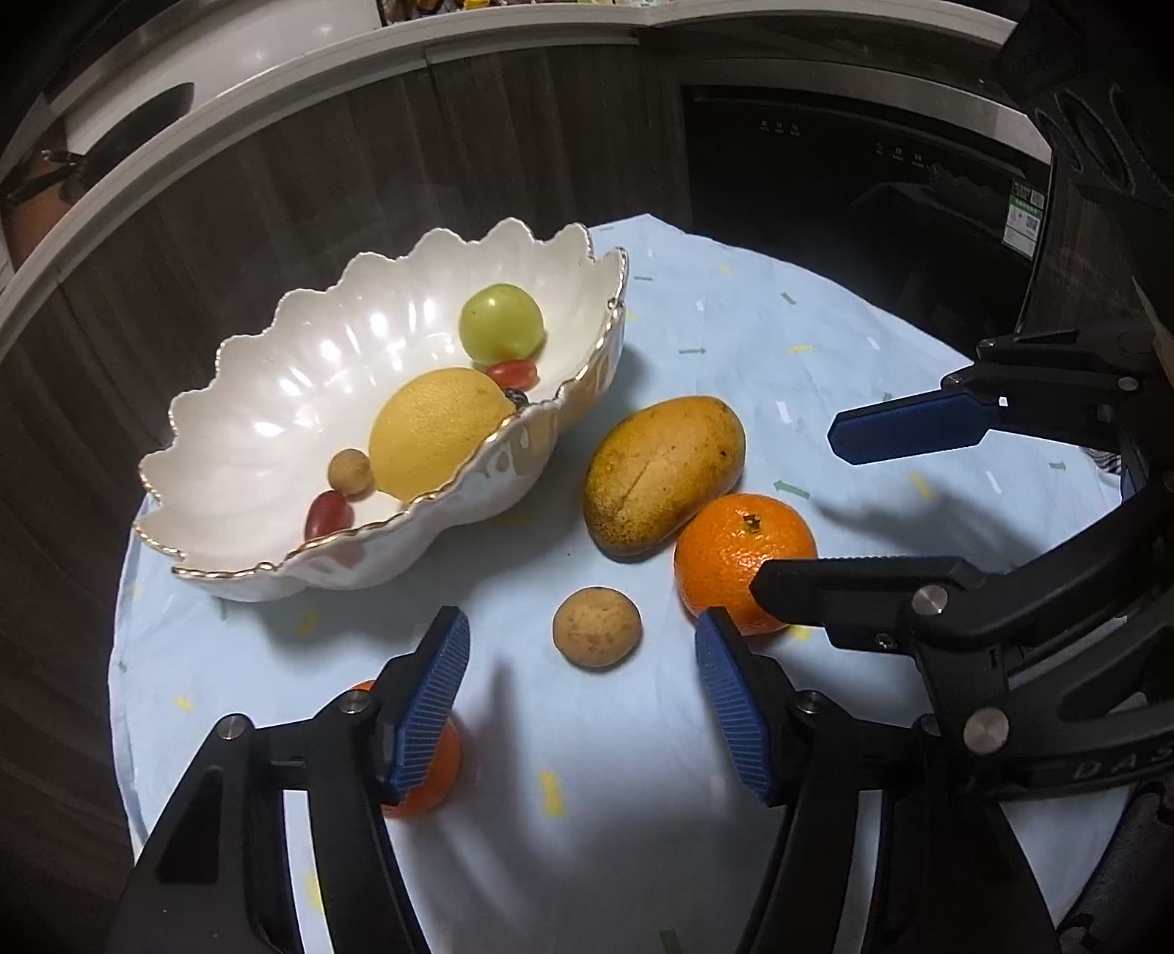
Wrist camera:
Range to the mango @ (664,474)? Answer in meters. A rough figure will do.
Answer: 0.16 meters.
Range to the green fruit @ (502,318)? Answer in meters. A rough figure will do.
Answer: 0.22 meters.
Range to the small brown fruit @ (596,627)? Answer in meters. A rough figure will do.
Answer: 0.13 meters.
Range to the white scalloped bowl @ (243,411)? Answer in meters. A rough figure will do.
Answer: 0.23 meters.
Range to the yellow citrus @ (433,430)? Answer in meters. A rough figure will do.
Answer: 0.15 meters.
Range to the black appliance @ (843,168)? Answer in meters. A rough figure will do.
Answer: 0.53 meters.
